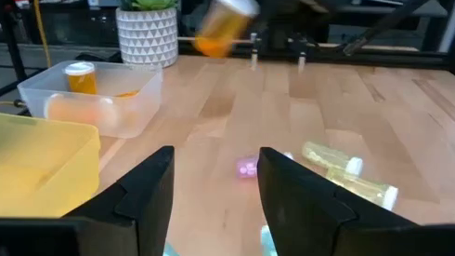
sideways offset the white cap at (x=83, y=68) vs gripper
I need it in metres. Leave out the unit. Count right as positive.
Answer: -0.188
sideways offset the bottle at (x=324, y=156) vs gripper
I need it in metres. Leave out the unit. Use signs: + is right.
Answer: 0.150
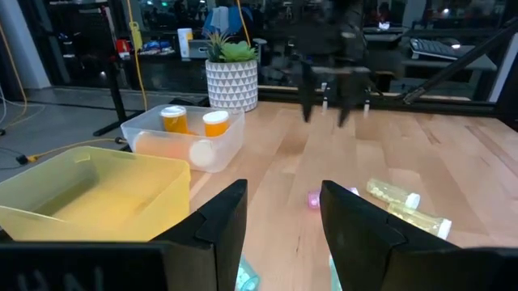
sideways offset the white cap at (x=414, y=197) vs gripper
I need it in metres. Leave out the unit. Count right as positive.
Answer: 0.183
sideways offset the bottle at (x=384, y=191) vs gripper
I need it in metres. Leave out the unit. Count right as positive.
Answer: 0.158
